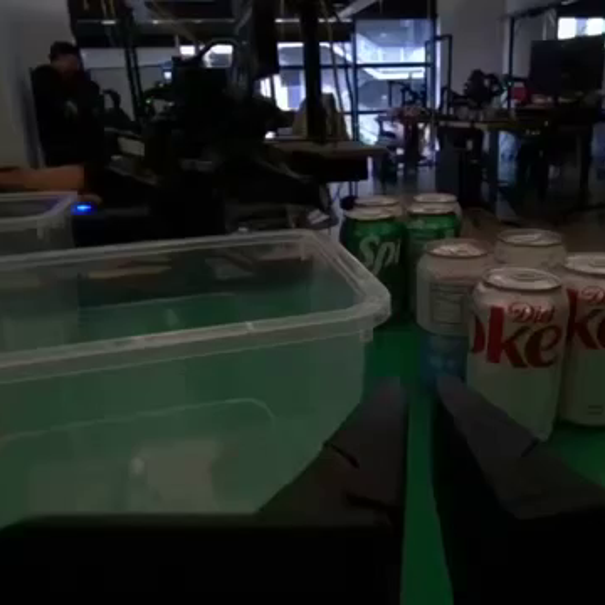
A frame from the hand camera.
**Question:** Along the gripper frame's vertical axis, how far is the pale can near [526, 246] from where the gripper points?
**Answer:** 5.5 centimeters down.

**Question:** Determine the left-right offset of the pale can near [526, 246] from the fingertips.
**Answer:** 12.9 centimeters to the right.

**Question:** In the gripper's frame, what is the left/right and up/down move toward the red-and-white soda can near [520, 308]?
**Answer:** 9.4 centimeters to the right; 6.7 centimeters down.

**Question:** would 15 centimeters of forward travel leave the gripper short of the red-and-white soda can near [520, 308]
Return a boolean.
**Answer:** True

